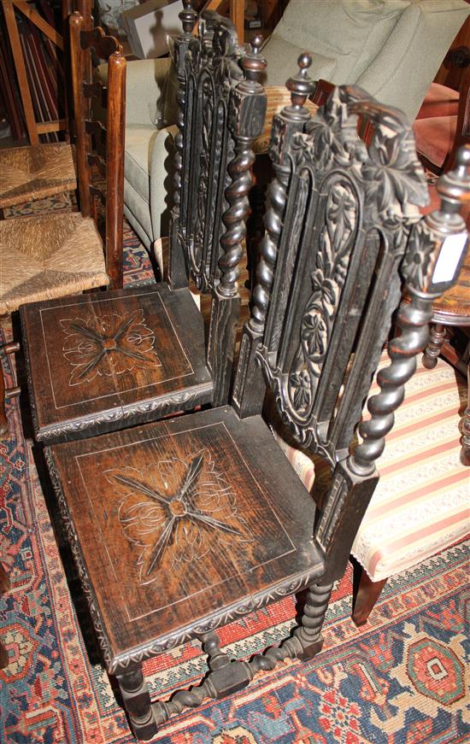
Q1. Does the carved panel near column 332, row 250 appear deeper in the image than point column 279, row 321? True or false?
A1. false

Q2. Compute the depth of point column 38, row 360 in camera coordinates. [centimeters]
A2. approx. 167.1 cm

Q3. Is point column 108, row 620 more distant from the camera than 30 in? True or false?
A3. true

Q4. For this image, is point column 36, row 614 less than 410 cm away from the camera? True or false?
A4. true

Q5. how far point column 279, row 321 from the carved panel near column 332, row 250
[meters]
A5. approx. 0.234 m

